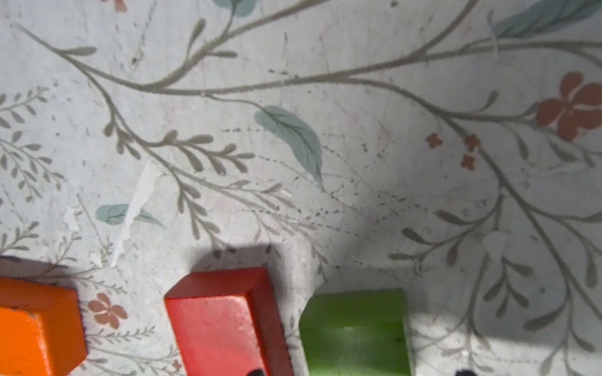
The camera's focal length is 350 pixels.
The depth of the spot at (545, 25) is 0.075 m.
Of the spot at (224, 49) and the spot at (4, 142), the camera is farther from the spot at (4, 142).
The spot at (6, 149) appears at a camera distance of 0.137 m.
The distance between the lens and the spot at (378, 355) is 0.096 m.
